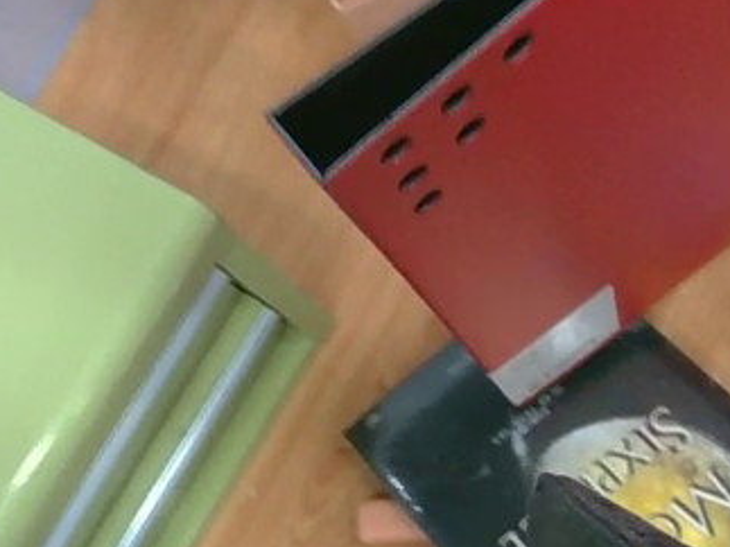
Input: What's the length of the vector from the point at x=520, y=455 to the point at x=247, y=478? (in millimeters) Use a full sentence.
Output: The point at x=247, y=478 lies at a distance from the point at x=520, y=455 of about 161 mm.
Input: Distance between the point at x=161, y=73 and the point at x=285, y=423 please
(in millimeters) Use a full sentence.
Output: A string stretched from the point at x=161, y=73 to the point at x=285, y=423 would measure 261 mm.
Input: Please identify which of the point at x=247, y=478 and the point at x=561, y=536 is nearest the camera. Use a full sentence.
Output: Between the point at x=247, y=478 and the point at x=561, y=536, the one more in the foreground is the point at x=561, y=536.
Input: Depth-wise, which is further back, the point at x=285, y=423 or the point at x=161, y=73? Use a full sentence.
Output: In terms of distance to the camera, between the point at x=285, y=423 and the point at x=161, y=73 the larger belongs to the point at x=161, y=73.
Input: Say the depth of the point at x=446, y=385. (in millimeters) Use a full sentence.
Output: From the viewpoint of this photo, the point at x=446, y=385 is 502 mm away.
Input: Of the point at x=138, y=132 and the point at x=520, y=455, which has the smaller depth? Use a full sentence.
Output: Looking at the point at x=138, y=132 and the point at x=520, y=455, what sits nearer the lens is the point at x=520, y=455.
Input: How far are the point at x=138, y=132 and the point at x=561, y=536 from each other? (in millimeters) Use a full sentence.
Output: The estimated distance from the point at x=561, y=536 to the point at x=138, y=132 is 560 mm.
